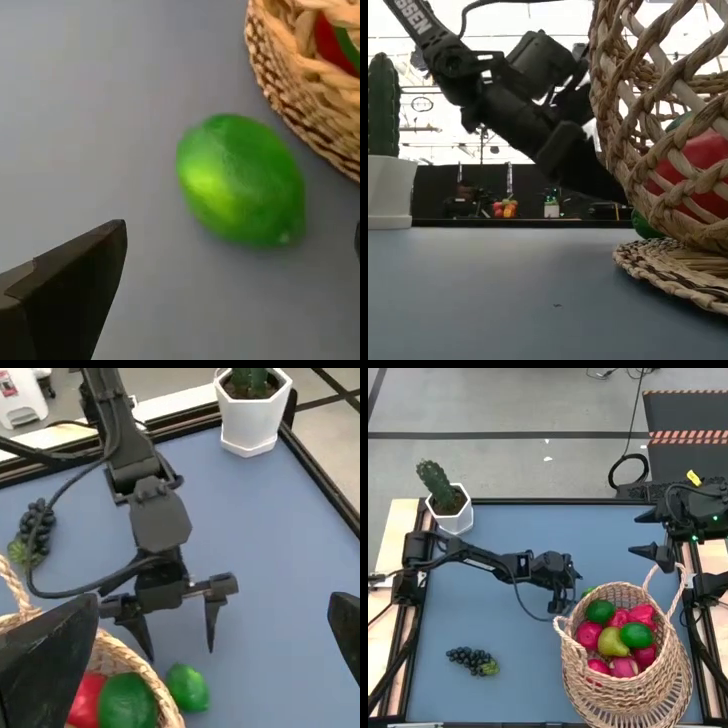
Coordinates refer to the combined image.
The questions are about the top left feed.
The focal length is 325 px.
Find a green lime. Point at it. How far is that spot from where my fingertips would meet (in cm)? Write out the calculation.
Where the fingertips would meet: pixel (240, 240), depth ≈ 11.0 cm
Green lime: pixel (240, 180), depth ≈ 12.4 cm
Ahead = object depth - fingertip depth = 12.4 - 11.0 = 1.4 cm
Right of the fingertips ≈ 0.1 cm
Down from the fingertips ≈ -2.0 cm
Straight-line distance = √(ahead² + right² + down²) = √(1.4² + 0.1² + (-2.0)²) = 2.4 cm
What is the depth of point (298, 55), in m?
0.116
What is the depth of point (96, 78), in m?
0.232
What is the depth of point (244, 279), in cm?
14.5
